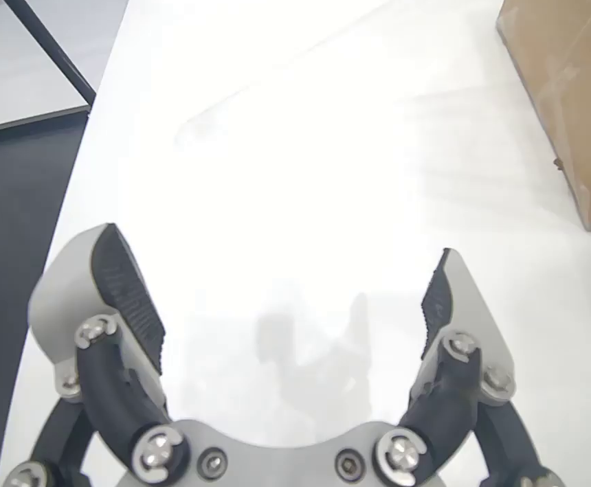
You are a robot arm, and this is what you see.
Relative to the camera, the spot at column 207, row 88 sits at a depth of 328 millimetres.
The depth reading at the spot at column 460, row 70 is 300 millimetres.
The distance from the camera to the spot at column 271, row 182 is 274 millimetres.
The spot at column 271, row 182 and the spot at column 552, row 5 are 252 millimetres apart.
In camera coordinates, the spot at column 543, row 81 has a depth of 256 millimetres.
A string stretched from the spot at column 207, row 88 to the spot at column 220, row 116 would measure 45 millimetres.
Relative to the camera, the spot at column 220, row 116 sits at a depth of 310 millimetres.
